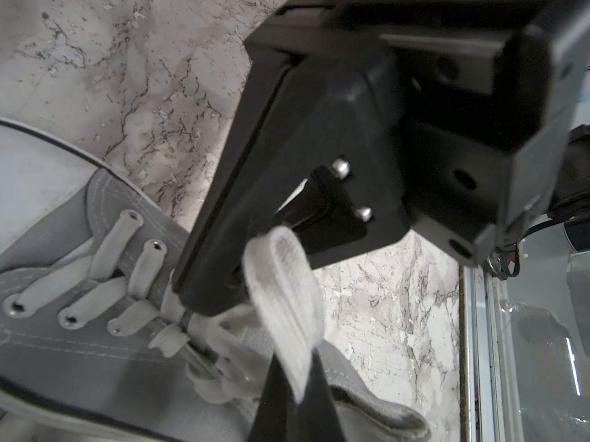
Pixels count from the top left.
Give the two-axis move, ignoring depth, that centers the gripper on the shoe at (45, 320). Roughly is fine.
left 9 centimeters, then up 1 centimeter
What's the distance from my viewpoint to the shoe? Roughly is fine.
about 10 centimeters
